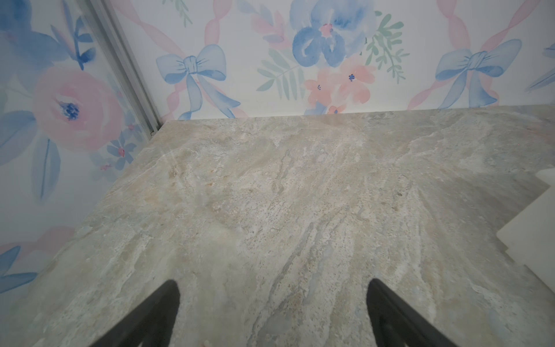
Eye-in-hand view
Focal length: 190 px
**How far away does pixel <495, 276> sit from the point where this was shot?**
Its depth is about 17.2 cm.

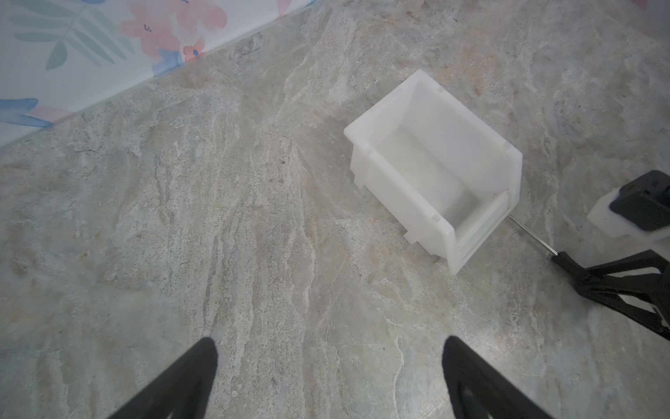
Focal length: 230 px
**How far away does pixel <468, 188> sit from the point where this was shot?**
Its depth is about 29.7 cm.

